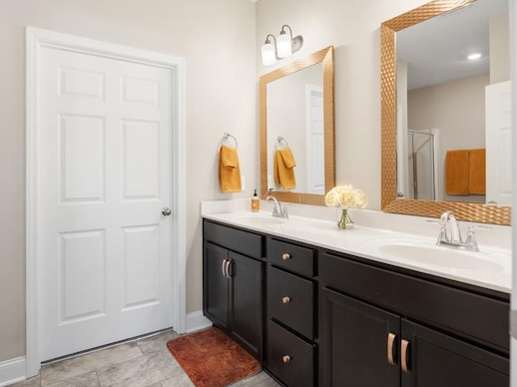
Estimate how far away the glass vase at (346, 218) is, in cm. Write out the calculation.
Edge pixels: (345, 208), (345, 229)
True span: about 12.7 cm
Span in pixels = 229 - 208 = 21 px
Focal length: about 310 px
Depth = focal length * true span / span in pixels = 310 * 12.7 / 21 = 187.5 cm
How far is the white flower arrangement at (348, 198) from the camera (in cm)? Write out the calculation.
Edge pixels: (325, 197), (366, 197)
True span: about 23.8 cm
Span in pixels = 366 - 325 = 41 px
Depth = focal length * true span / span in pixels = 310 * 23.8 / 41 = 180.0 cm
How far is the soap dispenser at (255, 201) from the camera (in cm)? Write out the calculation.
Edge pixels: (255, 189), (255, 212)
True span: about 19.6 cm
Span in pixels = 212 - 189 = 23 px
Depth = focal length * true span / span in pixels = 310 * 19.6 / 23 = 264.2 cm
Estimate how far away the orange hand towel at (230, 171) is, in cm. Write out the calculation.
Edge pixels: (227, 145), (230, 193)
True span: about 38.5 cm
Span in pixels = sqrt((230 - 227)^2 + (193 - 145)^2) = 48 px
Depth = focal length * true span / span in pixels = 310 * 38.5 / 48 = 248.6 cm
